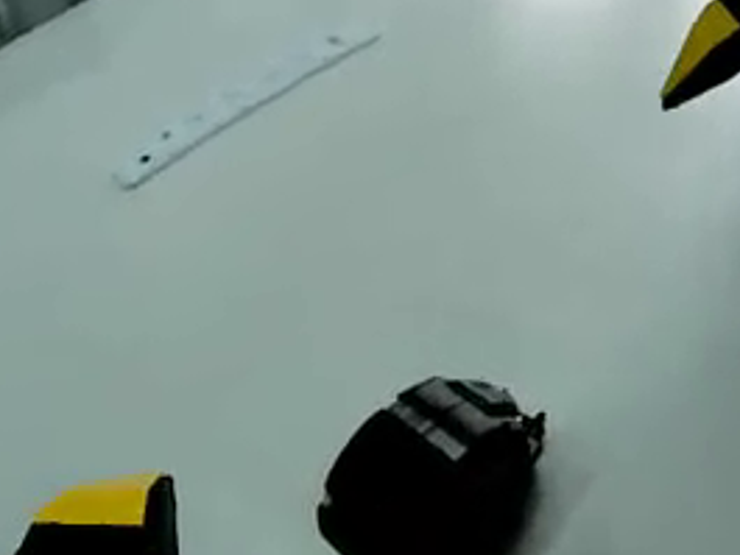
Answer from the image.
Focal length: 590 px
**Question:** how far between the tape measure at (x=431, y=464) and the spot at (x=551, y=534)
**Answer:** 0.086 m

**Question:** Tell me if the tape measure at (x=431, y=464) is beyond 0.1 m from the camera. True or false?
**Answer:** true

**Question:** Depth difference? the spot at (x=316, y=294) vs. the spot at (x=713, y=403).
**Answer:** 0.099 m

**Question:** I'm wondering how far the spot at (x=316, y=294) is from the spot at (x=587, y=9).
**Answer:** 0.420 m

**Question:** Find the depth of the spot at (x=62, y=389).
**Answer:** 0.337 m

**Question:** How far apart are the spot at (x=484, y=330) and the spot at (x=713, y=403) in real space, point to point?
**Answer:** 0.124 m

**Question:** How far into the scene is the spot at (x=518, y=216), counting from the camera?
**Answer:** 0.358 m

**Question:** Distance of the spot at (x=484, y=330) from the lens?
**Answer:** 0.309 m

